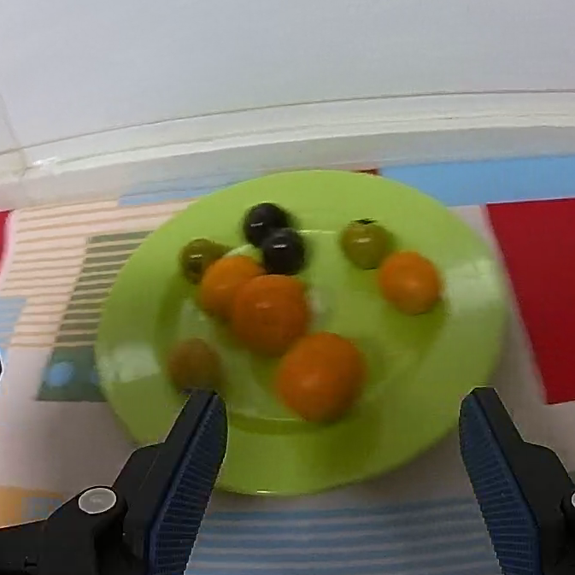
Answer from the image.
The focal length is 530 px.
Question: Distance between the green plate at x=423, y=362 and the large orange at x=266, y=308 please
Give it in centimetres.
Answer: approx. 8.0 cm

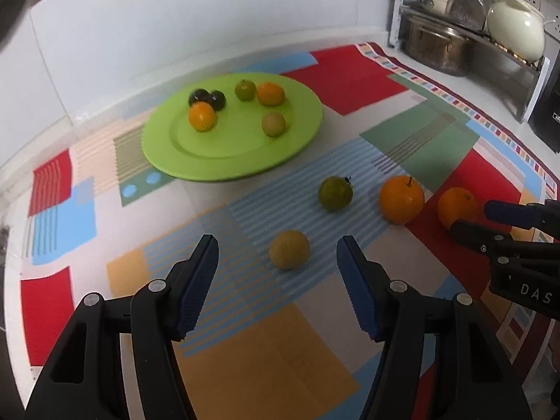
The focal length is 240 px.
Question: Distance between the lime-green plate at x=235, y=148 and the yellow-green fruit at x=290, y=249 please
Give it in centimetres.
Answer: approx. 13.4 cm

